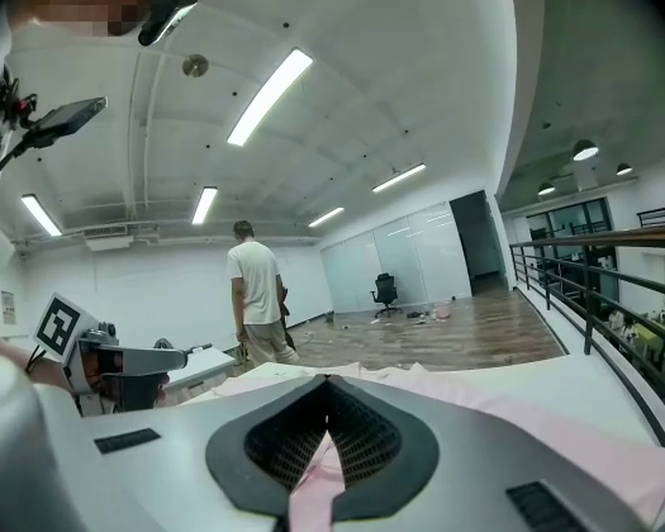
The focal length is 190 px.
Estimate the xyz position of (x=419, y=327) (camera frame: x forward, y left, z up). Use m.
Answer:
(2.964, -1.481, -1.013)

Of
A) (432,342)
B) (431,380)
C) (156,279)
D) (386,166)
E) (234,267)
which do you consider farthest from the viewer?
(386,166)

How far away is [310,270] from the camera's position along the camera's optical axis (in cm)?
620.3

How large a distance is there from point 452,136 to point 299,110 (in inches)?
133.18

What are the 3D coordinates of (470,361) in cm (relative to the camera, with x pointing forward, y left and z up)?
(155.0, -140.6, -93.1)

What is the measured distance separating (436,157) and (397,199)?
136.3cm

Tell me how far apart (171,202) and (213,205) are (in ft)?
3.270

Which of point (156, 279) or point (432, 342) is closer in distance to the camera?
point (432, 342)

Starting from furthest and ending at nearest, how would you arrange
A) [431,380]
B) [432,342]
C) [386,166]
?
1. [386,166]
2. [432,342]
3. [431,380]

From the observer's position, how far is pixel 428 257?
4399mm

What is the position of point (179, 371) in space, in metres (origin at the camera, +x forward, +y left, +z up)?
(0.941, 1.022, -0.685)

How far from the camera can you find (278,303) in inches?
66.90

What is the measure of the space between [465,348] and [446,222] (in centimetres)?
321.2

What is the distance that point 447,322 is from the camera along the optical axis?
278.9 centimetres

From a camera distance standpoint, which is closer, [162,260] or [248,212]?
[162,260]

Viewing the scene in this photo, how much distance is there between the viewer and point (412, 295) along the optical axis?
467.9 cm

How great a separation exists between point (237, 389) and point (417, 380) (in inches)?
24.91

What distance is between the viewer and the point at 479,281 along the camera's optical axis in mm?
4508

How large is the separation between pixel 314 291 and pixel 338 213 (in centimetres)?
253.8

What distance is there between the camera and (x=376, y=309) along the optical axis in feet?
17.311

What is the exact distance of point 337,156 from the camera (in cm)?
383.4

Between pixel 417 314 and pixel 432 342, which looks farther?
pixel 417 314

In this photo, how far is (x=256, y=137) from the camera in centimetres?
269.0
